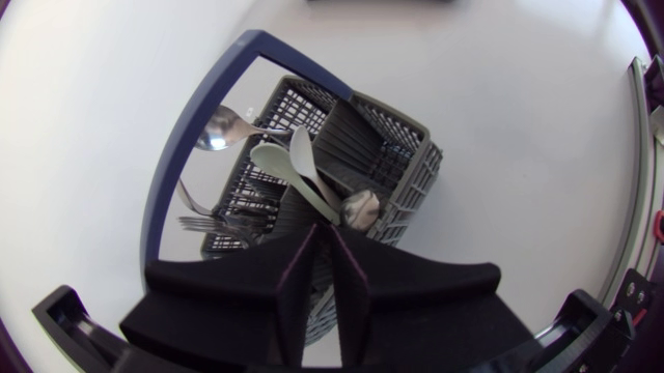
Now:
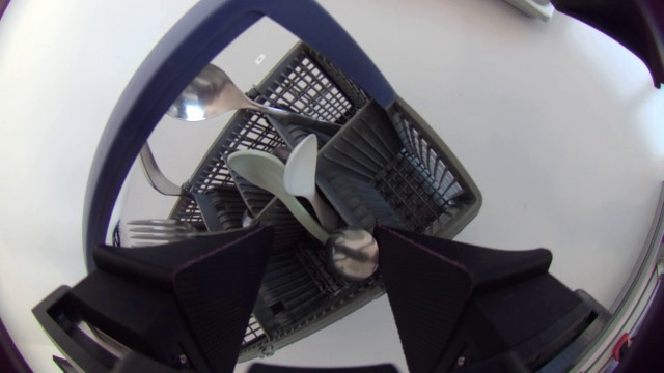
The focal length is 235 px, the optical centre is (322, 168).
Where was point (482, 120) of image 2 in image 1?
[440, 98]
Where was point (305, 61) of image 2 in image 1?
[290, 92]
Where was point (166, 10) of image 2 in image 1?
[160, 86]
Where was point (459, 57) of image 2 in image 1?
[407, 58]
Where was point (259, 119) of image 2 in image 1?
[266, 143]
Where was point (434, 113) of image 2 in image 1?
[400, 107]
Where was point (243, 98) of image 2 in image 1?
[250, 127]
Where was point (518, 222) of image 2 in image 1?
[499, 164]
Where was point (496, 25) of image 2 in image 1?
[430, 21]
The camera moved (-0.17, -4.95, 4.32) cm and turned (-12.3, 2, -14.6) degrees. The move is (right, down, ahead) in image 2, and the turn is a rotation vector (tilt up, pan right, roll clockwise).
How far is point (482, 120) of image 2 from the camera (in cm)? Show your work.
In image 1: (440, 98)
Lens distortion: too large to triangulate
Depth by eye ≈ 18.4 cm
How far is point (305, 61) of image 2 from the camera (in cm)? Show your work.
In image 1: (290, 92)
Lens distortion: too large to triangulate
Depth by eye ≈ 16.2 cm
